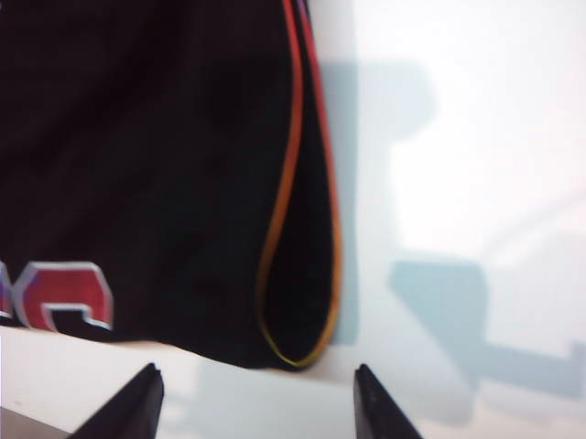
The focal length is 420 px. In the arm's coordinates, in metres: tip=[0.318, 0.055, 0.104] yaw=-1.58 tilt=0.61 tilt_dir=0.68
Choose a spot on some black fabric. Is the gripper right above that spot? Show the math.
Black fabric: at (131, 70)
Spot straight below the gripper: (362, 293)
Offset right in the picture ≈ -0.112 m
Offset up in the picture ≈ 0.096 m
Picture right, in the arm's axes = (cos(yaw), sin(yaw)) = (cos(-1.58), sin(-1.58)) = (-0.009, -1.000)
Picture up, in the arm's axes = (-sin(yaw), cos(yaw)) = (1.000, -0.009)
Move = offset right × picture right + offset up × picture up = -0.112 × (-0.009, -1.000) + 0.096 × (1.000, -0.009) = (0.097, 0.111) m
Goal = tip + move = (0.318, 0.055) + (0.097, 0.111) = (0.415, 0.166) m
Length of the move = √(0.097² + 0.111²) = 0.147 m
Lined up (within 0.02 m)? 0.147 ≥ 0.02, so no
